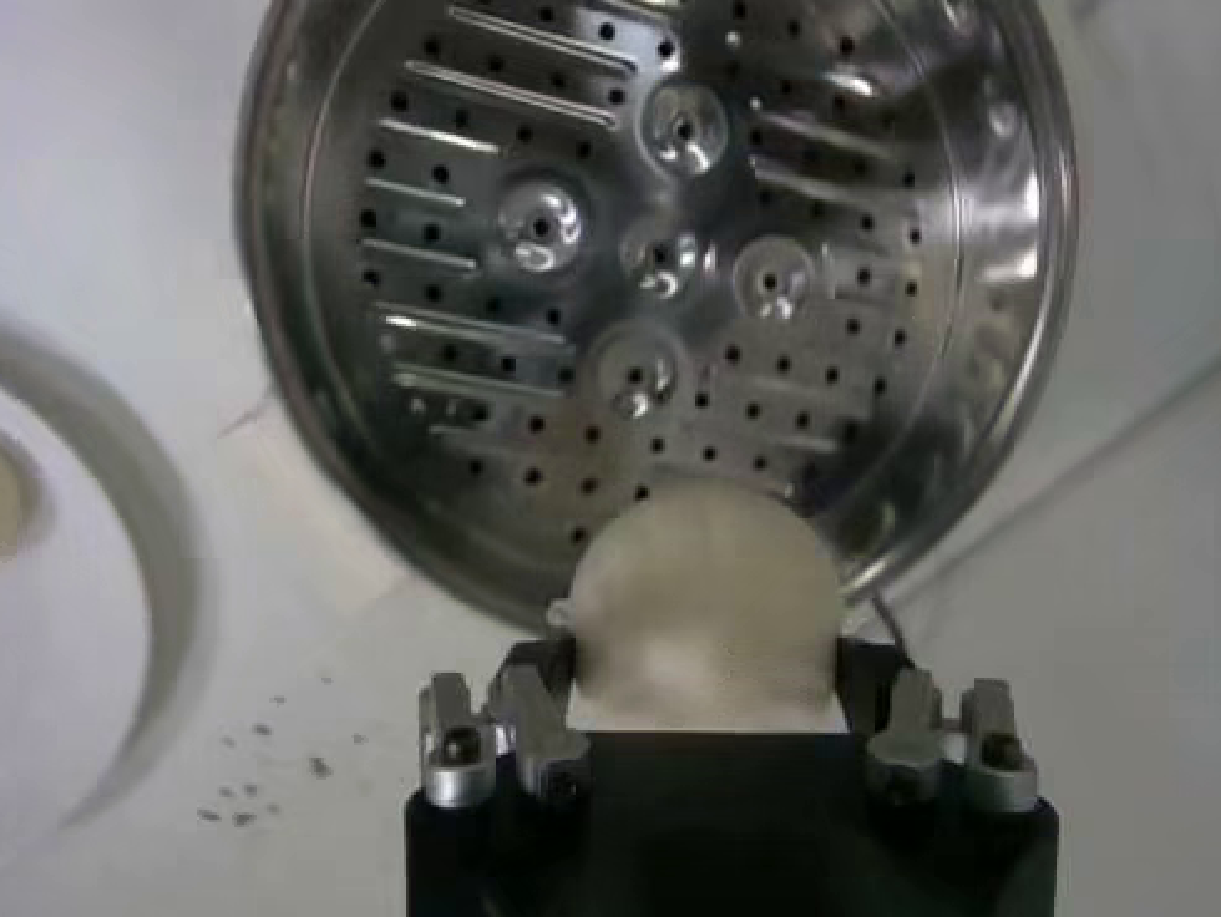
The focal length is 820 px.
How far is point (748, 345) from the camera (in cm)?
36.0
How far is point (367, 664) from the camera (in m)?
0.505
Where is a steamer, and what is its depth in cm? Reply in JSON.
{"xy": [651, 277], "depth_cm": 34.6}
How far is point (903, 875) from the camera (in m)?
0.131
